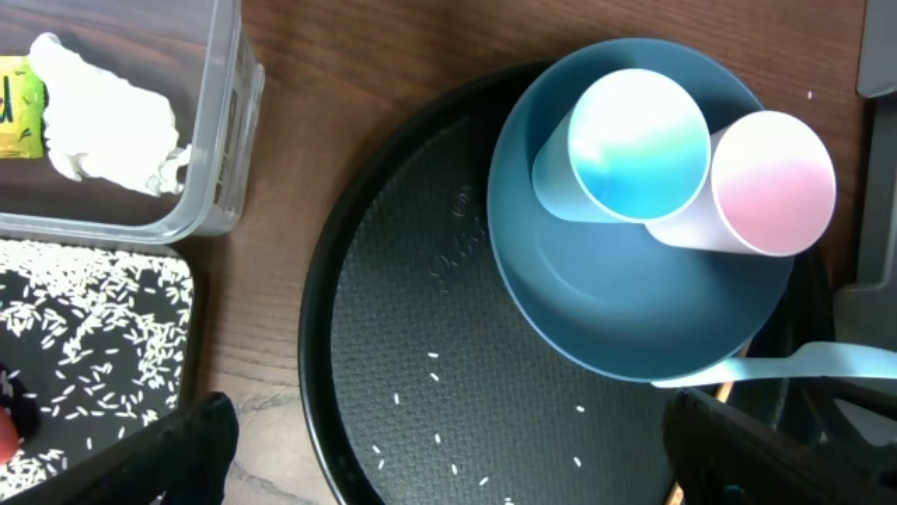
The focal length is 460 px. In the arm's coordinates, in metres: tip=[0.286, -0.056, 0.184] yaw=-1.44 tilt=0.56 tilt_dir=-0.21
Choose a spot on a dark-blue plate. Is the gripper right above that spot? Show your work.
Dark-blue plate: pixel (646, 309)
Going straight down, the gripper lands at: (388, 327)
Offset right in the image: about 0.170 m
Offset up in the image: about 0.010 m
Image right, in the arm's axes = (cos(yaw), sin(yaw)) = (cos(-1.44), sin(-1.44)) = (0.130, -0.991)
Image up, in the arm's axes = (-sin(yaw), cos(yaw)) = (0.991, 0.130)
Move = offset right * image right + offset up * image up = 0.170 * (0.130, -0.991) + 0.010 * (0.991, 0.130) = (0.032, -0.167) m
Goal = tip + move = (0.286, -0.056) + (0.032, -0.167) = (0.318, -0.223) m
Length of the move = sqrt(0.032^2 + (-0.167)^2) = 0.170 m
Lined up (within 0.02 m)? 0.170 >= 0.02, so no
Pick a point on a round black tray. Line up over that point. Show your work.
Round black tray: pixel (407, 300)
Going straight down, the gripper lands at: (388, 327)
Offset right in the image: about 0.011 m
Offset up in the image: about 0.016 m
Image right, in the arm's axes = (cos(yaw), sin(yaw)) = (cos(-1.44), sin(-1.44)) = (0.130, -0.991)
Image up, in the arm's axes = (-sin(yaw), cos(yaw)) = (0.991, 0.130)
Move = offset right * image right + offset up * image up = 0.011 * (0.130, -0.991) + 0.016 * (0.991, 0.130) = (0.017, -0.009) m
Goal = tip + move = (0.286, -0.056) + (0.017, -0.009) = (0.303, -0.065) m
Length of the move = sqrt(0.017^2 + (-0.009)^2) = 0.019 m
Lined up before the move (within 0.02 m)? 0.019 < 0.02, so yes
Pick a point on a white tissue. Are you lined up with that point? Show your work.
White tissue: pixel (110, 133)
Going straight down, the gripper lands at: (388, 327)
Offset right in the image: about -0.147 m
Offset up in the image: about 0.103 m
Image right, in the arm's axes = (cos(yaw), sin(yaw)) = (cos(-1.44), sin(-1.44)) = (0.130, -0.991)
Image up, in the arm's axes = (-sin(yaw), cos(yaw)) = (0.991, 0.130)
Move = offset right * image right + offset up * image up = -0.147 * (0.130, -0.991) + 0.103 * (0.991, 0.130) = (0.083, 0.159) m
Goal = tip + move = (0.286, -0.056) + (0.083, 0.159) = (0.369, 0.103) m
Length of the move = sqrt(0.083^2 + 0.159^2) = 0.179 m
Lined up (within 0.02 m)? 0.179 >= 0.02, so no
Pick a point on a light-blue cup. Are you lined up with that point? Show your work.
Light-blue cup: pixel (621, 166)
Going straight down, the gripper lands at: (388, 327)
Offset right in the image: about 0.133 m
Offset up in the image: about 0.097 m
Image right, in the arm's axes = (cos(yaw), sin(yaw)) = (cos(-1.44), sin(-1.44)) = (0.130, -0.991)
Image up, in the arm's axes = (-sin(yaw), cos(yaw)) = (0.991, 0.130)
Move = offset right * image right + offset up * image up = 0.133 * (0.130, -0.991) + 0.097 * (0.991, 0.130) = (0.113, -0.119) m
Goal = tip + move = (0.286, -0.056) + (0.113, -0.119) = (0.399, -0.175) m
Length of the move = sqrt(0.113^2 + (-0.119)^2) = 0.164 m
Lined up (within 0.02 m)? 0.164 >= 0.02, so no
